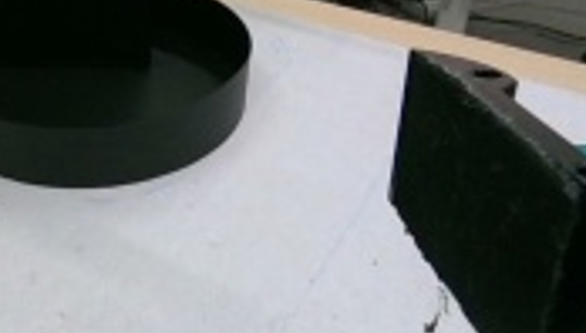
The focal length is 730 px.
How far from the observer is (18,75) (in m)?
0.359

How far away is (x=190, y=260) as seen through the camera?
10.48 inches

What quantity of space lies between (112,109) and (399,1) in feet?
5.794

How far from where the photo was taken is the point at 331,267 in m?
0.273

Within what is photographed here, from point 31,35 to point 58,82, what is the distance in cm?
2.8

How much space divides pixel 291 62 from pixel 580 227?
1.064ft

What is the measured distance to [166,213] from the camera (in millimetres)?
285

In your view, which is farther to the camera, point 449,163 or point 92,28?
point 92,28

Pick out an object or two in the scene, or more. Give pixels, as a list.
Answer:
- tray (193, 102)

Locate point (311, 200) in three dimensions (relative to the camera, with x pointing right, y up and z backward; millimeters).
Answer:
(6, -13, -303)

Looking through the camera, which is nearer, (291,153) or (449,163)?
(449,163)

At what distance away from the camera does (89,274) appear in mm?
254

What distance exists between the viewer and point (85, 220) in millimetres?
276

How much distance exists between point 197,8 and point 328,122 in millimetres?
99

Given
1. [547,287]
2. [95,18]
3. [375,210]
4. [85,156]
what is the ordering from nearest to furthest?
1. [547,287]
2. [85,156]
3. [375,210]
4. [95,18]

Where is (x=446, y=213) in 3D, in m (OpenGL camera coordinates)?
(0.020, -0.006, -0.105)

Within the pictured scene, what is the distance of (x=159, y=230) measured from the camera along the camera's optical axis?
0.910 feet

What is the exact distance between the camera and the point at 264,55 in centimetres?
40.2
